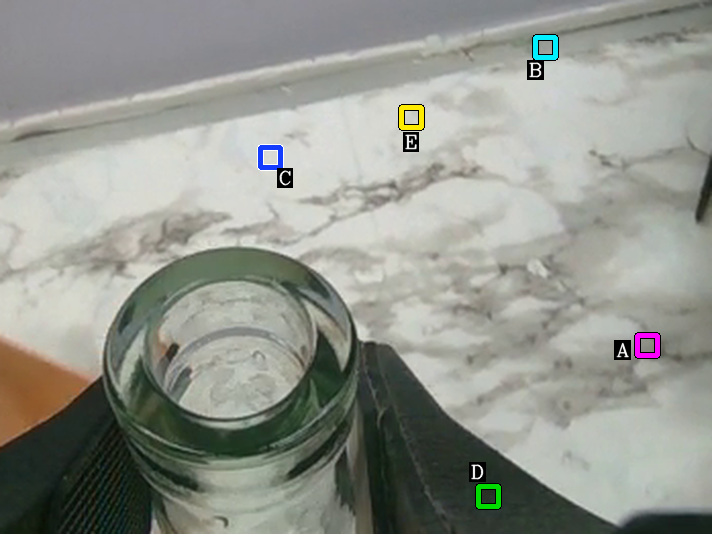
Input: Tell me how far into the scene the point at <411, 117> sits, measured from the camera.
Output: 52.3 centimetres.
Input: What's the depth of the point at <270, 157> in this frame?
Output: 51.5 centimetres.
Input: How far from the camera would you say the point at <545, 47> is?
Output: 54.5 centimetres.
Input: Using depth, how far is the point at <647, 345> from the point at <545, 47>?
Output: 20.6 centimetres.
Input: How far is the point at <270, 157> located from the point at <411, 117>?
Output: 8.6 centimetres.
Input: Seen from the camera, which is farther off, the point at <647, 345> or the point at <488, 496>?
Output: The point at <647, 345>.
